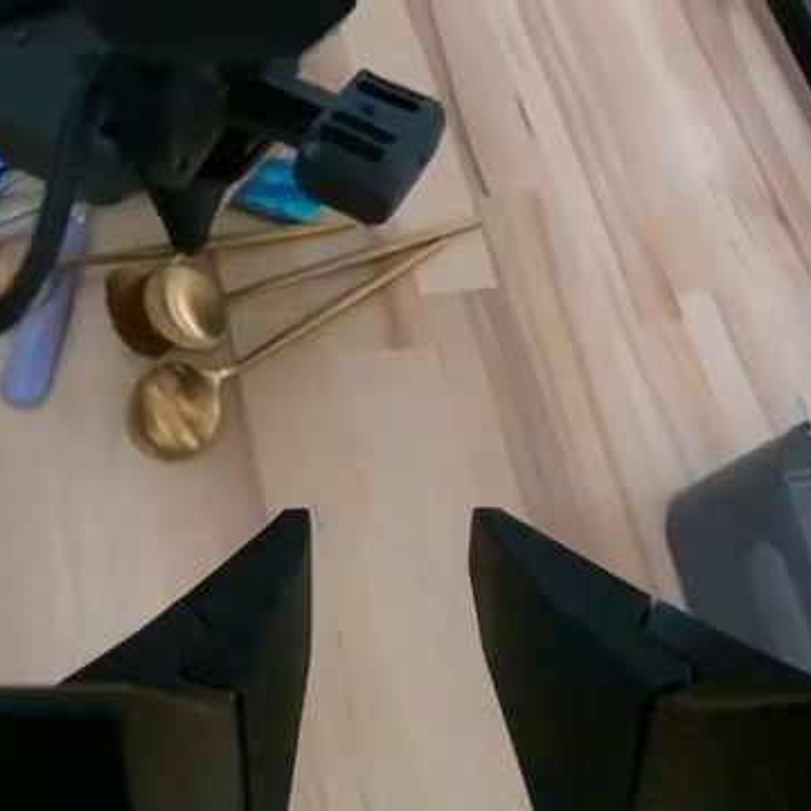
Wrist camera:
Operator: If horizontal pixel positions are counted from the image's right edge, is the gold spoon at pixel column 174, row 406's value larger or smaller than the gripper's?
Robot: larger
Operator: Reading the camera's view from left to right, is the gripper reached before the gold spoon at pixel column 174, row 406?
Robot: no
